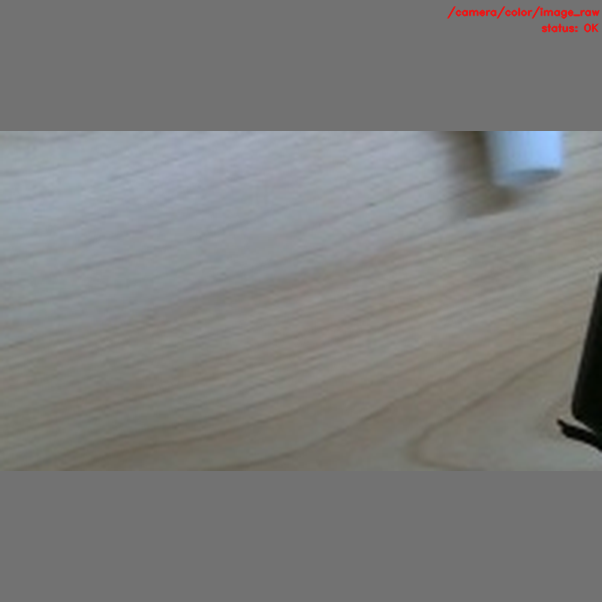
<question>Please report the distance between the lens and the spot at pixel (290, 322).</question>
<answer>145 mm.</answer>
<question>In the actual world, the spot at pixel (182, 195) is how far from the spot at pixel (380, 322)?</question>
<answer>52 mm.</answer>
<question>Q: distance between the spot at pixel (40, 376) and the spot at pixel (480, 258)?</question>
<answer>100 mm.</answer>
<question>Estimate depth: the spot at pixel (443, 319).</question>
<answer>149 mm.</answer>
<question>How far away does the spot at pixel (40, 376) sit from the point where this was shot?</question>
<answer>139 mm.</answer>
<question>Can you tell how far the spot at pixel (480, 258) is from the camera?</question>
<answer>151 mm.</answer>
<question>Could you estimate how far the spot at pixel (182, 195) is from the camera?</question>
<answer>144 mm.</answer>
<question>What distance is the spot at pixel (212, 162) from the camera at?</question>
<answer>145 mm.</answer>
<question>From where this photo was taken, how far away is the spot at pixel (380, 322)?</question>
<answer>148 mm.</answer>
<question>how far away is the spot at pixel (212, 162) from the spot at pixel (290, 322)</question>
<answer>40 mm.</answer>
